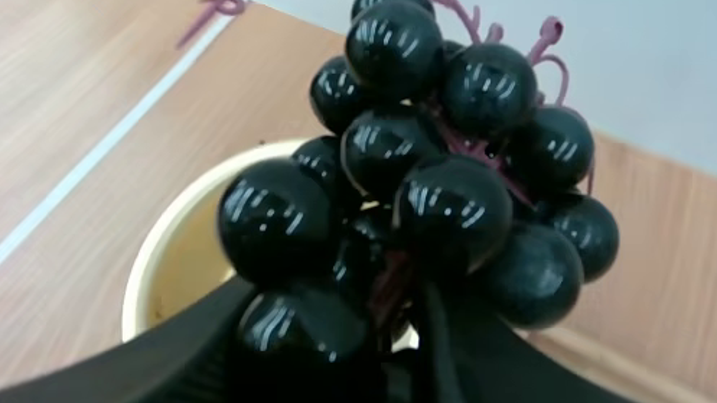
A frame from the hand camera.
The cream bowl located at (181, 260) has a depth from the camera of 295 millimeters.
